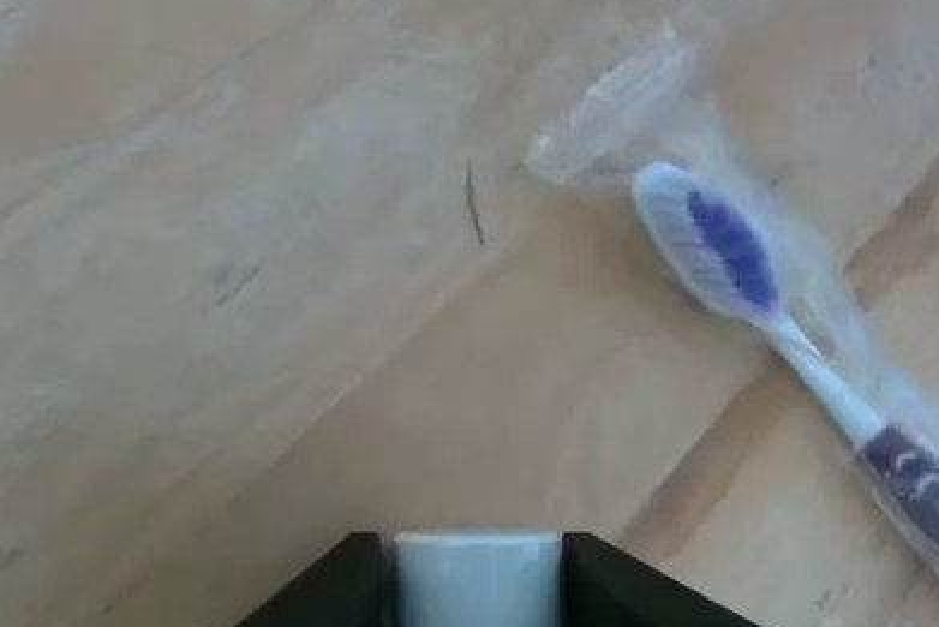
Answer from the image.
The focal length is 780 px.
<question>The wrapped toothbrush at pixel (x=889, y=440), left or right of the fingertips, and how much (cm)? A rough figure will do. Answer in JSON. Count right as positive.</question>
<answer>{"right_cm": 7}</answer>
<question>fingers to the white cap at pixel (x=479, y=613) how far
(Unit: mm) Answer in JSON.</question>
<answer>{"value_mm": 19}</answer>
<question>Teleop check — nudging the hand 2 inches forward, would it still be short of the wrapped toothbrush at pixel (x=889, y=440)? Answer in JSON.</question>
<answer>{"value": false}</answer>
